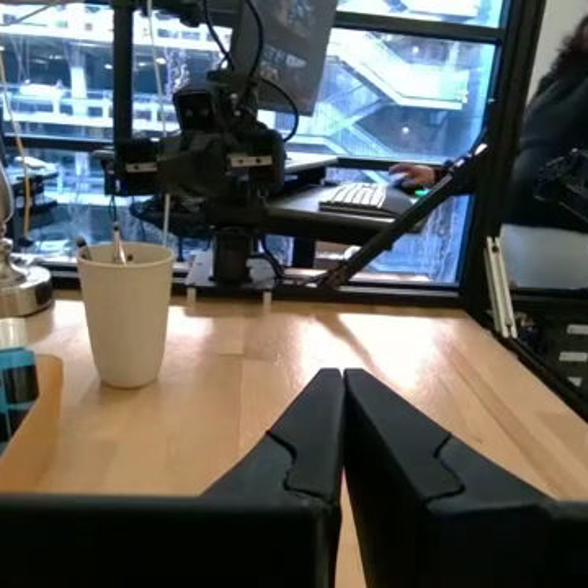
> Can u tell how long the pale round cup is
~136 millimeters
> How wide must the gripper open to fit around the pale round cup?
~72 millimeters
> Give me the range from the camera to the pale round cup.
~463 millimeters
